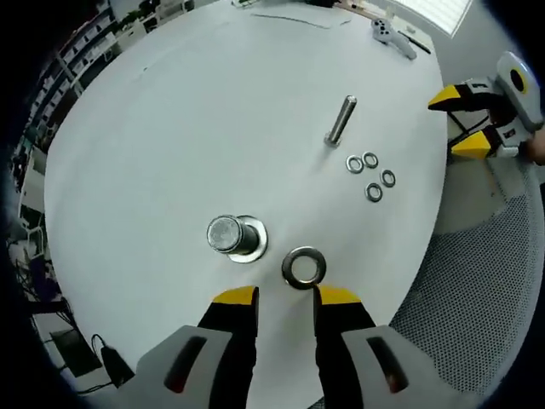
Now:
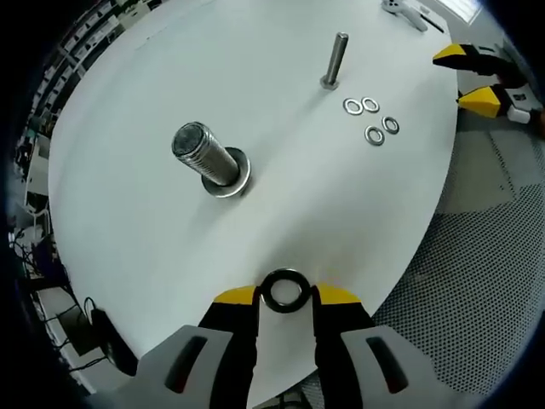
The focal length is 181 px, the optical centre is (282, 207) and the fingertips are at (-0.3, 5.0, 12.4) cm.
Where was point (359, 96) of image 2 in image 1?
[360, 152]
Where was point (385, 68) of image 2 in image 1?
[382, 115]
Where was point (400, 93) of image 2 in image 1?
[396, 141]
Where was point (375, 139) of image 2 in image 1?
[375, 195]
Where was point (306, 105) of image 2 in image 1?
[312, 163]
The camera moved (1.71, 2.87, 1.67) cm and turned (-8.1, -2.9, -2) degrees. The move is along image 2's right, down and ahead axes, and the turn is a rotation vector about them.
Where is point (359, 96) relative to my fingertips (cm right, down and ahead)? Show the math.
Match in image 1: (360, 152)
Lens distortion: too large to triangulate
Depth ≈ 13.8 cm
Right of the camera ≈ 7.4 cm
Down from the camera ≈ -10.6 cm
Offset = (right, down, depth) − fingertips = (7.4, -10.6, 13.8) − (-0.3, 5.0, 12.4) = (7.7, -15.6, 1.4) cm
Would closing now pinch that exact spot? no
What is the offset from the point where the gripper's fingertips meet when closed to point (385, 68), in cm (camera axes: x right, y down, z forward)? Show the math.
Match in image 1: (382, 115)
Lens distortion: too large to triangulate
Depth ≈ 14.3 cm
Right of the camera ≈ 12.4 cm
Down from the camera ≈ -16.8 cm
Offset = (right, down, depth) − fingertips = (12.4, -16.8, 14.3) − (-0.3, 5.0, 12.4) = (12.7, -21.8, 1.9) cm
Would closing now pinch that exact spot? no
